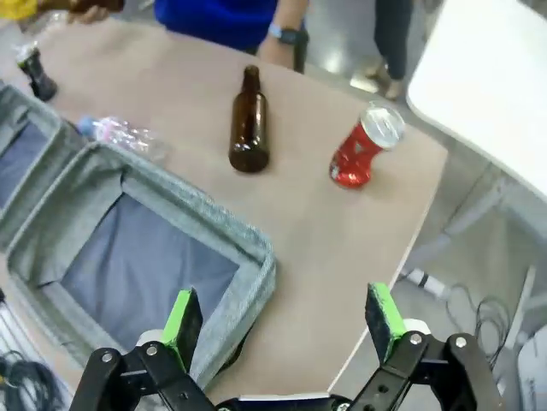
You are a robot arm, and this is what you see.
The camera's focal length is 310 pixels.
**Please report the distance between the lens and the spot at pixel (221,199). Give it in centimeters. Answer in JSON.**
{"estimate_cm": 40.1}

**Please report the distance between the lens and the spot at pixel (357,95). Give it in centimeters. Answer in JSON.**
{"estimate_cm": 158.3}

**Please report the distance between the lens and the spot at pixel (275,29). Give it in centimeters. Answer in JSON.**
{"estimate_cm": 53.6}

